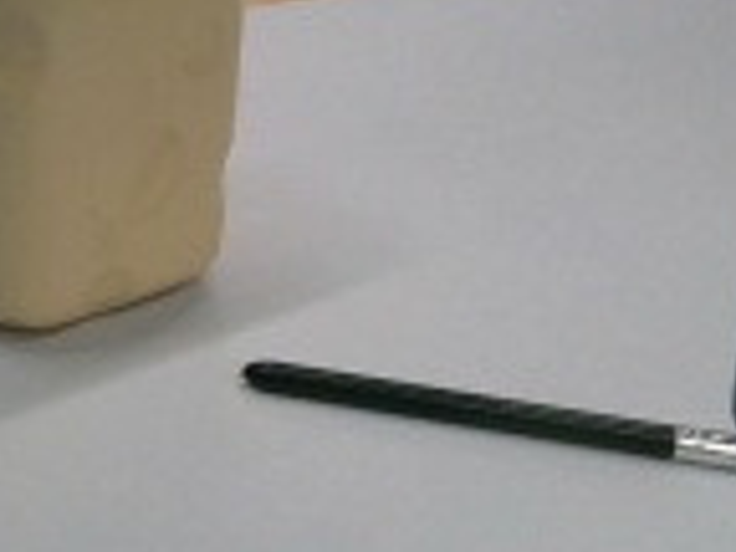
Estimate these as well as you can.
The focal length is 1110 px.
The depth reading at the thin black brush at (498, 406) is 29.1 cm.
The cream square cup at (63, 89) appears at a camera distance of 25.2 cm.
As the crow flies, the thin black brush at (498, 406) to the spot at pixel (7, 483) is 12.1 cm.
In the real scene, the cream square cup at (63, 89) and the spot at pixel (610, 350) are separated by 16.7 cm, point to point.
